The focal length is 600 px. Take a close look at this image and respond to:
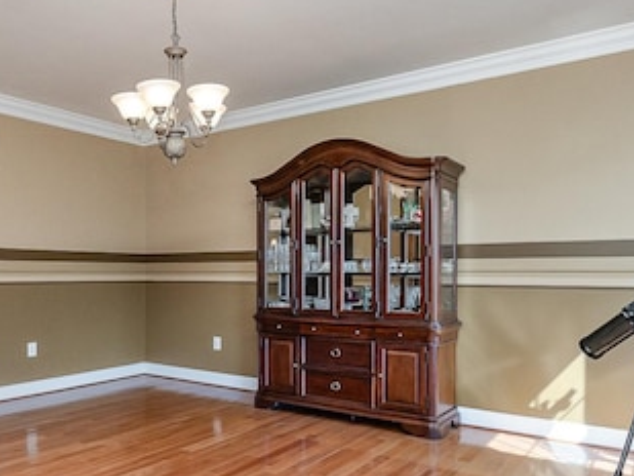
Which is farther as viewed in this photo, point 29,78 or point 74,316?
point 74,316

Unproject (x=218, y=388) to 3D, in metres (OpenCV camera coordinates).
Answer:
(-0.93, 1.41, 5.39)

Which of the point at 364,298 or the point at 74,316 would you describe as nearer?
the point at 364,298

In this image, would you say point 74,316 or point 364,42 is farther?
point 74,316

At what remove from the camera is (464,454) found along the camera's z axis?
3.68 metres

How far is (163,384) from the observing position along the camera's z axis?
18.1 feet

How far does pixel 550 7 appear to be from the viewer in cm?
364

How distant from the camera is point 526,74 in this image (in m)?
4.33

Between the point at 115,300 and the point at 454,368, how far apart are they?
3.26 metres

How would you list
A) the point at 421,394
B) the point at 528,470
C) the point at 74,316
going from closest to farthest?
the point at 528,470 < the point at 421,394 < the point at 74,316

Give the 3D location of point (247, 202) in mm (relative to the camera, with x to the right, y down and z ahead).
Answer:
(-664, -321, 5461)

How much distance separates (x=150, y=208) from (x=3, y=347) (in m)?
2.10

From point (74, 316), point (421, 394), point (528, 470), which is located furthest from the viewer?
point (74, 316)

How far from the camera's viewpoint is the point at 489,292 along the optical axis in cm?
439

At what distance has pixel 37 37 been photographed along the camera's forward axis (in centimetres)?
361

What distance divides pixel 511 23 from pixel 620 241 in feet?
4.85

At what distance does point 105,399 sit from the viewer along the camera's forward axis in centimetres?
481

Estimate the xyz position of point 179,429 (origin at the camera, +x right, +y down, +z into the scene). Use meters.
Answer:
(-0.96, 1.34, 3.96)

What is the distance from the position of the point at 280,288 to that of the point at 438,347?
1.33 metres

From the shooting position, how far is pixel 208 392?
5.23m

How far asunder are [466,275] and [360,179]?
3.38 feet

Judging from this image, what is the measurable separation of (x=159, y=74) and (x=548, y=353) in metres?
3.32

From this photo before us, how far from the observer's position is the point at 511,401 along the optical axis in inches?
166
